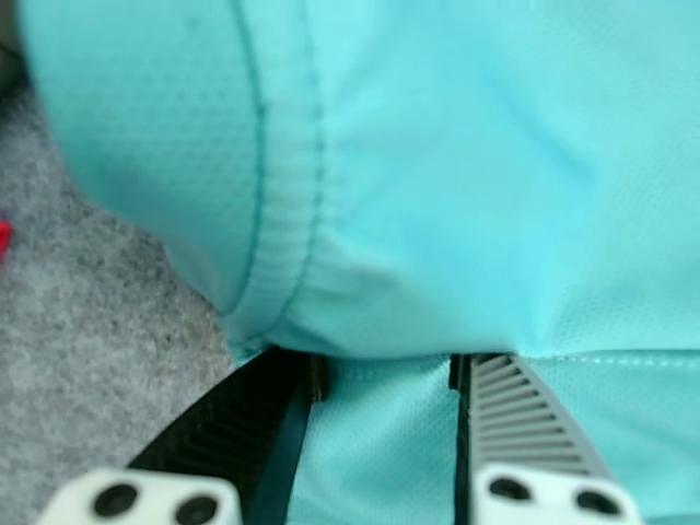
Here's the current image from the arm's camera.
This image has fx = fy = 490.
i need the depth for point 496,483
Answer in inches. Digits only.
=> 2.9
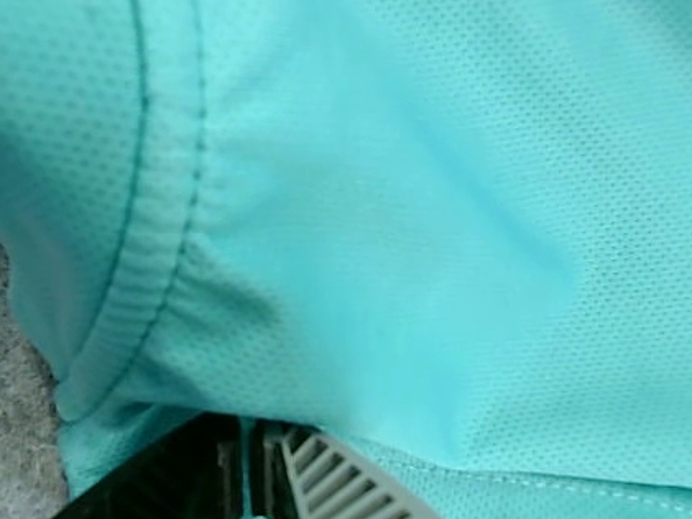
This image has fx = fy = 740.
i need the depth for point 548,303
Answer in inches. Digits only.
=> 5.7
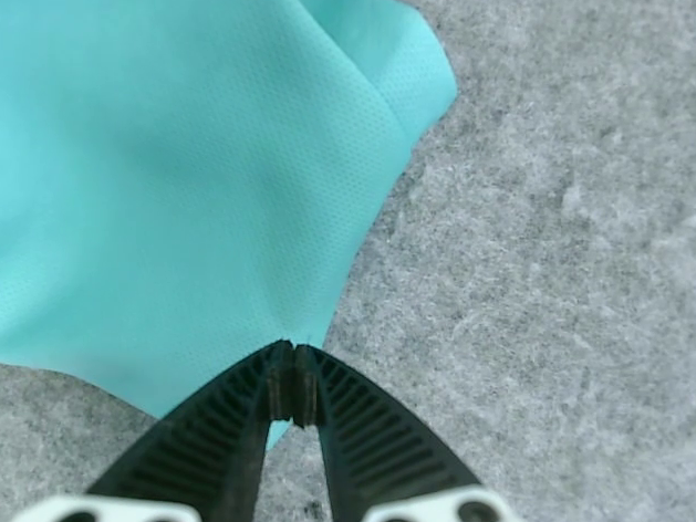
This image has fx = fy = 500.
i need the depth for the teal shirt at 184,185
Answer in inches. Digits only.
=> 6.0
